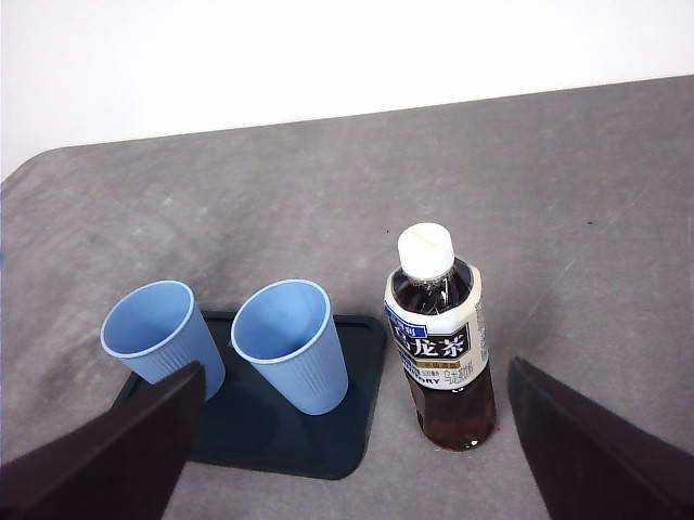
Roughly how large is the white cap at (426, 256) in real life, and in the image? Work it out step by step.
Actual size: about 3.3 cm
Opposite edges: (420, 223), (431, 278)
Apparent size = sqrt((431 - 420)^2 + (278 - 223)^2) = 56 px
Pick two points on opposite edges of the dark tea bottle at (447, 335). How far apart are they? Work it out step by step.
Actual size: about 5.4 cm
Opposite edges: (397, 341), (485, 331)
Apparent size = sqrt((485 - 397)^2 + (341 - 331)^2) = 89 px
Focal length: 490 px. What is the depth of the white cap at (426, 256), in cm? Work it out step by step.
Distance = focal length * actual size / apparent size = 490 * 3.3 / 56 = 28.9 cm
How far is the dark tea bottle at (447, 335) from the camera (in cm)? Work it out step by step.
Distance = focal length * actual size / apparent size = 490 * 5.4 / 89 = 29.7 cm
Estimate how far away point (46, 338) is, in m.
0.597
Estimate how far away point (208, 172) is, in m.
0.781
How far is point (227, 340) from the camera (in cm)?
52.8
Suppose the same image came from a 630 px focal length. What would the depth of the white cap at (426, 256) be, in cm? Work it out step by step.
Distance = focal length * actual size / apparent size = 630 * 3.3 / 56 = 37.1 cm
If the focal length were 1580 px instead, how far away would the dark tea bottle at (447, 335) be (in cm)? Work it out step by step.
Distance = focal length * actual size / apparent size = 1580 * 5.4 / 89 = 95.9 cm
